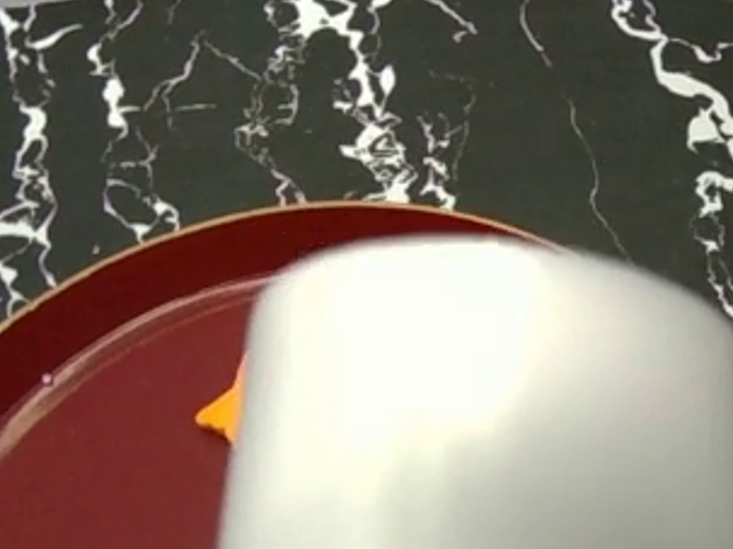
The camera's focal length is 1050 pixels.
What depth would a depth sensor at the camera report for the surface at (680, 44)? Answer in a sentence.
From the viewpoint of this photo, the surface at (680, 44) is 46.1 centimeters away.

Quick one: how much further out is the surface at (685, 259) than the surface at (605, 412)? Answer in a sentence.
Taking the surface at (605, 412) as the reference, the surface at (685, 259) is farther away by 30.8 centimeters.

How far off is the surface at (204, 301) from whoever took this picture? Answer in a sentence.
The image puts the surface at (204, 301) at a depth of 41.5 centimeters.

